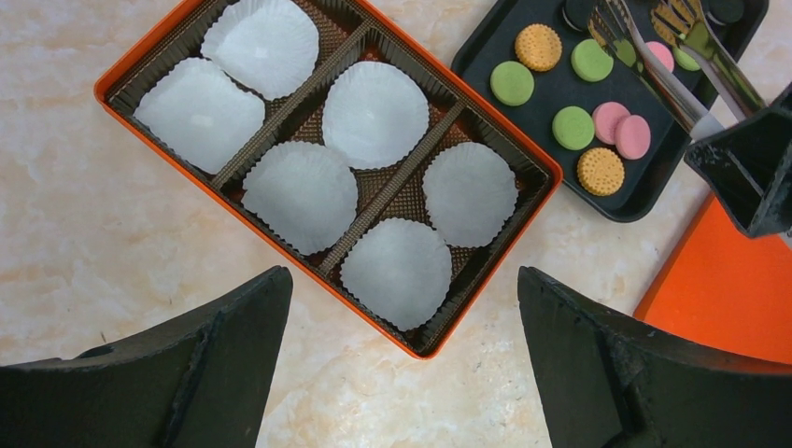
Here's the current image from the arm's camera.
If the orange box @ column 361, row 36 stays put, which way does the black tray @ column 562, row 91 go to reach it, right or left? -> left
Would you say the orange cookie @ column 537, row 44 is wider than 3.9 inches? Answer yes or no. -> no
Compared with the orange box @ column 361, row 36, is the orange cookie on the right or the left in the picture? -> right
